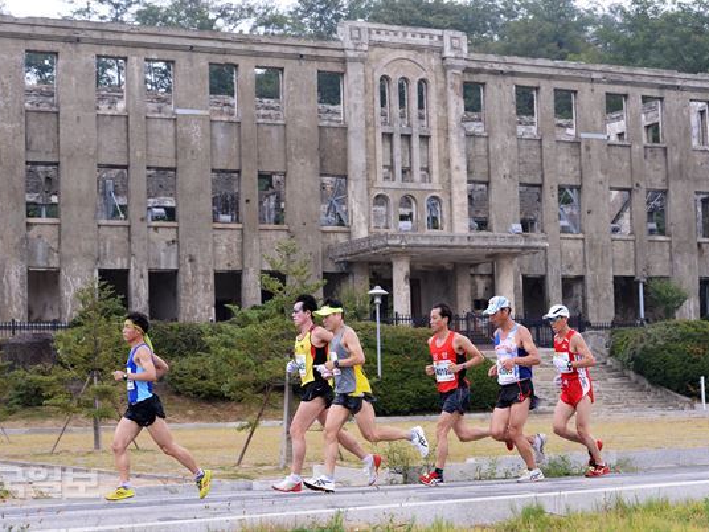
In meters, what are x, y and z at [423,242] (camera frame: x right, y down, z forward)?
(2.22, -0.74, 48.73)

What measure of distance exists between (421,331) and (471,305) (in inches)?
435

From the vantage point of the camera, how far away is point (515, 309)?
54.9m

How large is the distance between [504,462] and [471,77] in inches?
1469

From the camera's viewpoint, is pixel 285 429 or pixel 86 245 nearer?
pixel 285 429

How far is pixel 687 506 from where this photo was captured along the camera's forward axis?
42.6 feet

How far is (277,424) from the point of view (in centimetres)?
3734

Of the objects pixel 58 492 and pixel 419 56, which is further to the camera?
pixel 419 56

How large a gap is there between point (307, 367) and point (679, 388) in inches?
1127

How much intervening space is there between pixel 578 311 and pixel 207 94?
16.6 meters

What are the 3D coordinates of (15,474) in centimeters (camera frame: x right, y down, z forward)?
(-436, 268, 1961)

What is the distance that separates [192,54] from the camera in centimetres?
5051

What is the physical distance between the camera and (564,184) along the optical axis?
186 ft

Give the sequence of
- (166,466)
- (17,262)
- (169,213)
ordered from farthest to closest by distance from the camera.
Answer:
(169,213) > (17,262) > (166,466)

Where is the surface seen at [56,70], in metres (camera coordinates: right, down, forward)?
(-9.48, -6.20, 48.46)

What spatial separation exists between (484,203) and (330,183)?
637 cm

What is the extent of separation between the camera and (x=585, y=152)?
57257mm

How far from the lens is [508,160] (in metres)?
55.6

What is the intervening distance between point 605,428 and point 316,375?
16.4 m

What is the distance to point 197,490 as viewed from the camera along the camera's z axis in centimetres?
1790

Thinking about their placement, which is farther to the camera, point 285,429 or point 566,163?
point 566,163

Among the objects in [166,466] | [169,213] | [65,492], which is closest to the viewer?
[65,492]

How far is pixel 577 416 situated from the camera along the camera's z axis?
18121mm
